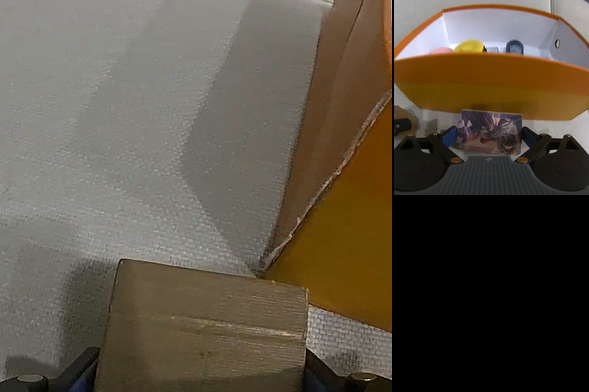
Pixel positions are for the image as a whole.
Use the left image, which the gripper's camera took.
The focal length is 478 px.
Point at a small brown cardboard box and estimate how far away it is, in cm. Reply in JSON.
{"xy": [206, 348], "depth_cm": 12.5}
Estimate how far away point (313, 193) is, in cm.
15.9
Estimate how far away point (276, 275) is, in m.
0.20
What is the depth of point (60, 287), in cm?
20.2
